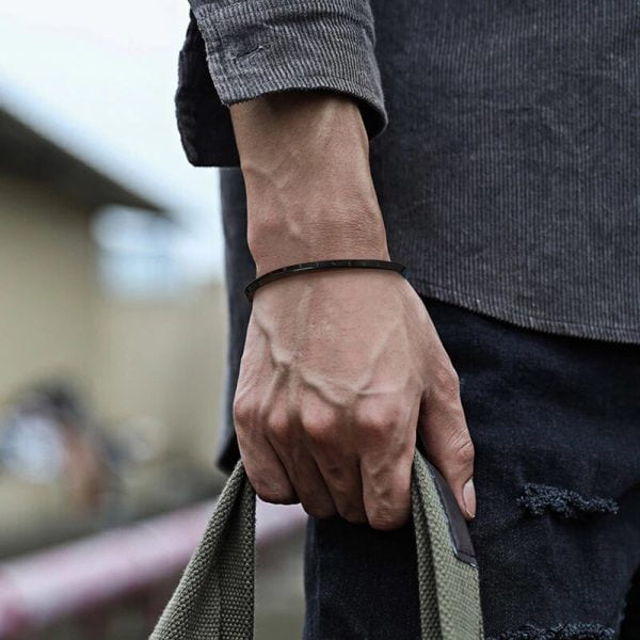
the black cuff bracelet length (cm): 7
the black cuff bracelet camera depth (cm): 61
